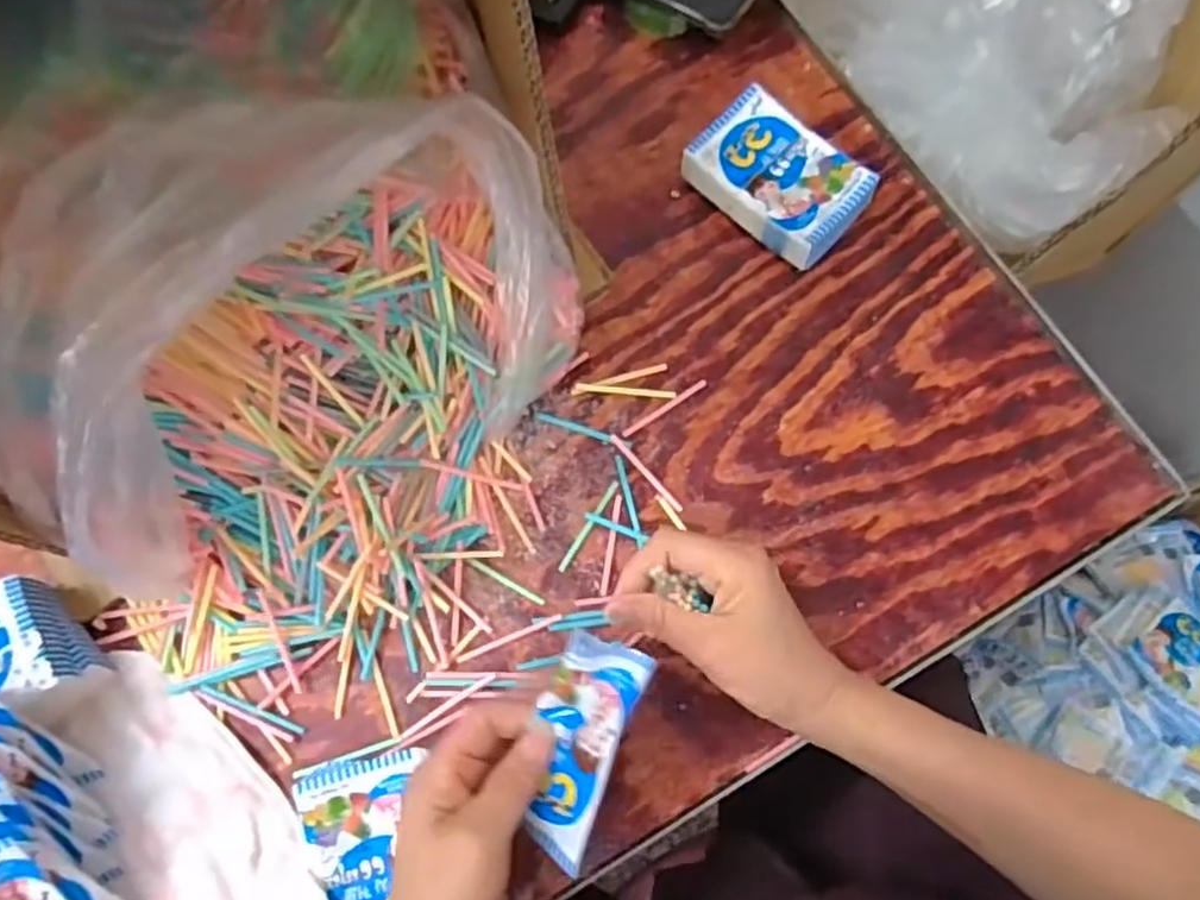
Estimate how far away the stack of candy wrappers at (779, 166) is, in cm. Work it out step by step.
Endpoints: (709, 126), (847, 231)
Physical span ≈ 11.3 cm
Apparent span = √((847 − 709)² + (231 − 126)²) = 173 px
Focal length ≈ 790 px
Depth = focal length × physical span ÷ apparent span = 790 × 11.3 ÷ 173 = 51.6 cm
